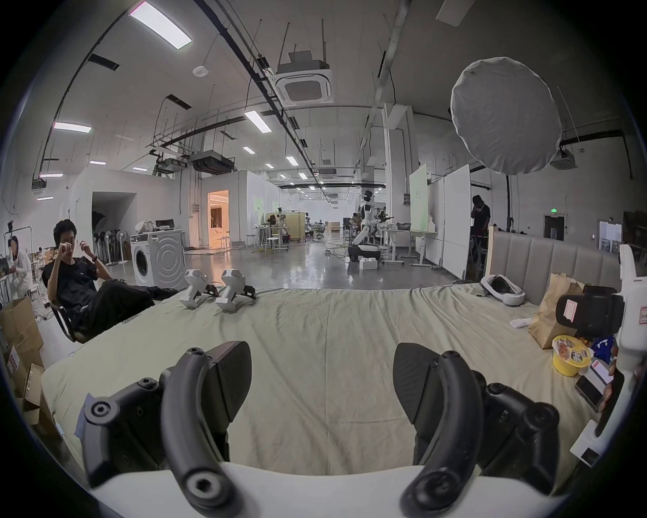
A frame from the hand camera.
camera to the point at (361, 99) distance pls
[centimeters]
418.2 cm.
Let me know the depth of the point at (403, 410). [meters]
0.286 m.
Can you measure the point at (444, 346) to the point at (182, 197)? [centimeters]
792.5 cm.
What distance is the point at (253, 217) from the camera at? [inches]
264.5 in.
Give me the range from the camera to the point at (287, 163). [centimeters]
690.7 cm.
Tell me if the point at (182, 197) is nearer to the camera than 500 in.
Yep.
